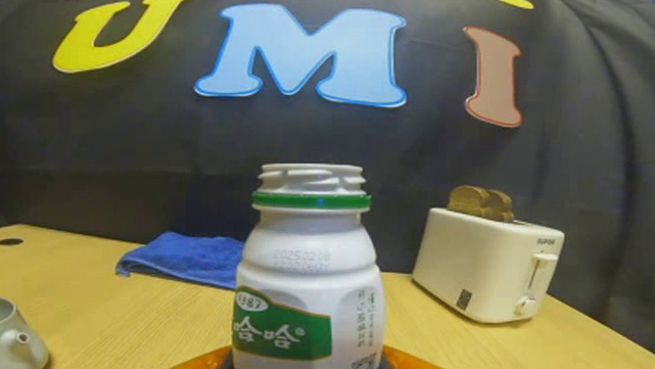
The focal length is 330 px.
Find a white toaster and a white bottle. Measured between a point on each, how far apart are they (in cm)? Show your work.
White toaster: pixel (487, 261), depth ≈ 36.5 cm
White bottle: pixel (311, 296), depth ≈ 9.7 cm
Gap in the image plane ≈ 23.3 cm
Depth gap = 36.5 - 9.7 = 26.8 cm
Straight-line distance = √(gap in the image plane² + depth gap²) = √(23.3² + 26.8²) = 35.5 cm
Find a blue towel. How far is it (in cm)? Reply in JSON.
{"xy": [192, 258], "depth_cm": 46.7}
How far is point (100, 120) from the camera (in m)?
0.52
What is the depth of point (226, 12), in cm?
46.3
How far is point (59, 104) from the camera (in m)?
0.50
